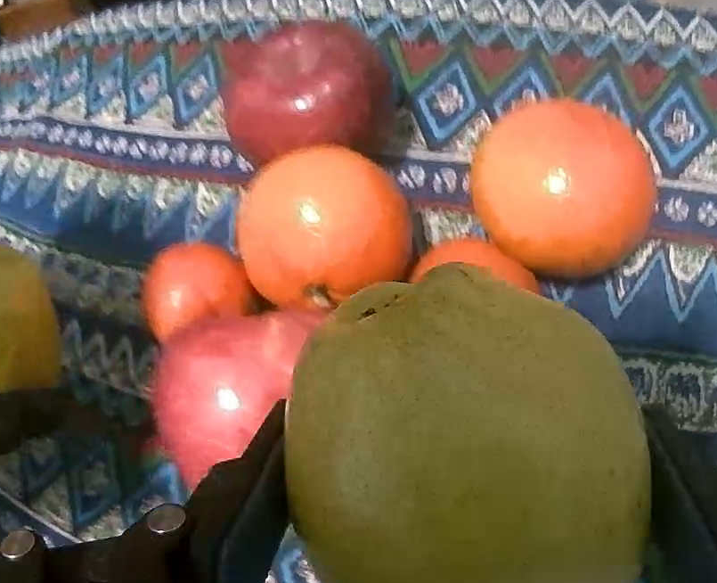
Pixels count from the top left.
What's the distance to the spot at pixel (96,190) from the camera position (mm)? 276
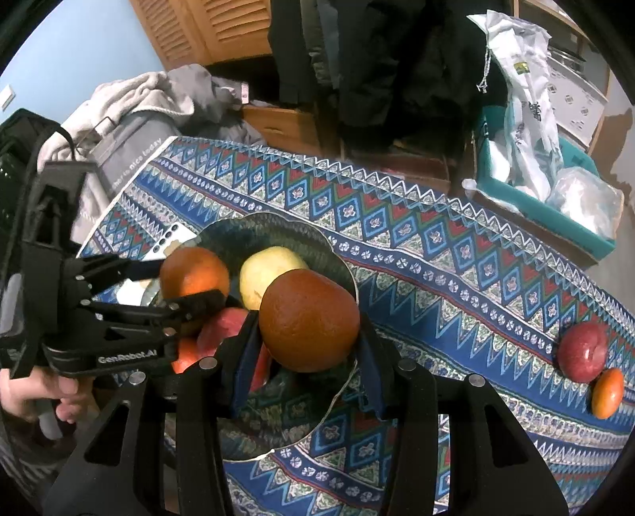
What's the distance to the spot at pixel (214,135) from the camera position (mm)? 710
